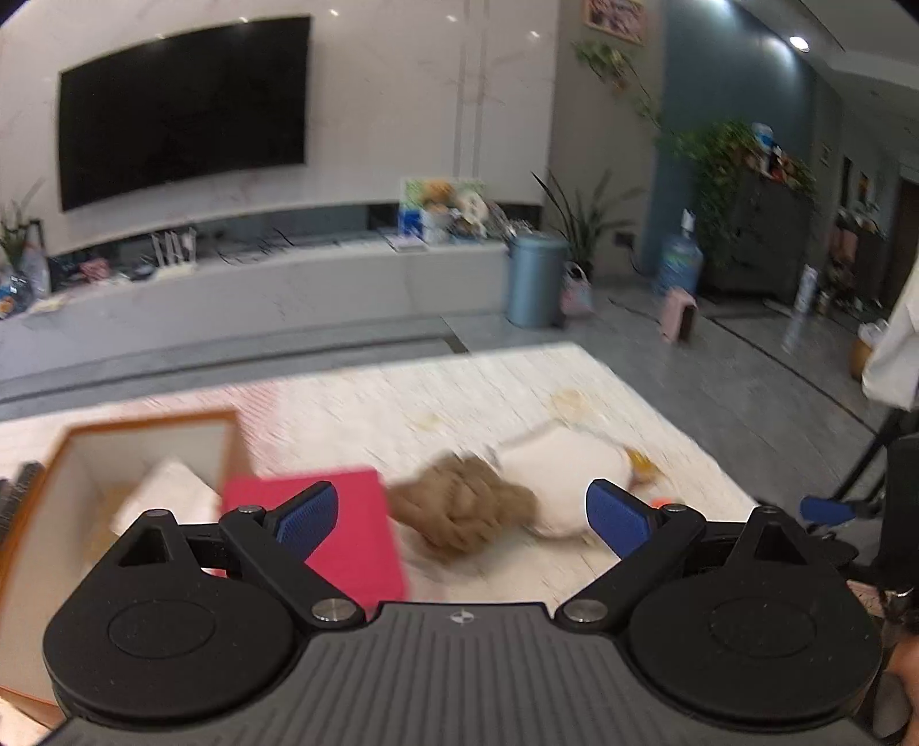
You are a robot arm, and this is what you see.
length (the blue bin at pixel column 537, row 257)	41 cm
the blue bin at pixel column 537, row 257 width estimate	23 cm
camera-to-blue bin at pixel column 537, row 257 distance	172 cm
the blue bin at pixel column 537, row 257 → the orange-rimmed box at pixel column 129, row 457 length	165 cm
